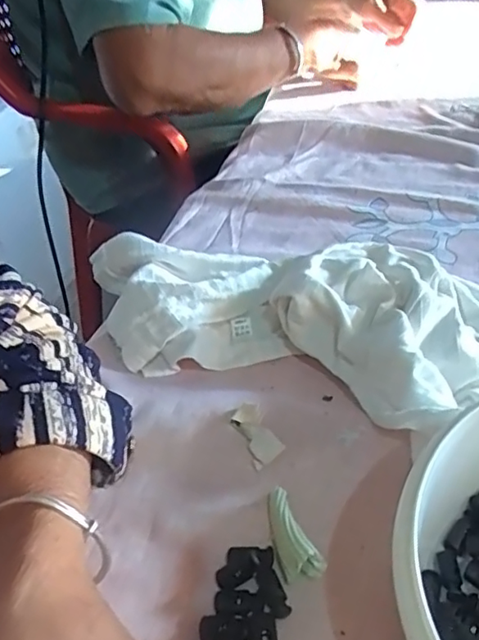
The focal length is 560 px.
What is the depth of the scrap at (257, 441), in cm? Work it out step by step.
Edge pixels: (236, 408), (272, 460)
Physical size: about 3.3 cm
Size in pixels = sqrt((272 - 236)^2 + (460 - 408)^2) = 63 px
Distance = focal length * physical size / size in pixels = 560 * 3.3 / 63 = 29.3 cm
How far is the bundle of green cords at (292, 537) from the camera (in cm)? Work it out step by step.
Edge pixels: (270, 492), (316, 578)
Physical size: about 4.5 cm
Size in pixels = sqrt((316 - 270)^2 + (578 - 492)^2) = 98 px
Distance = focal length * physical size / size in pixels = 560 * 4.5 / 98 = 25.7 cm
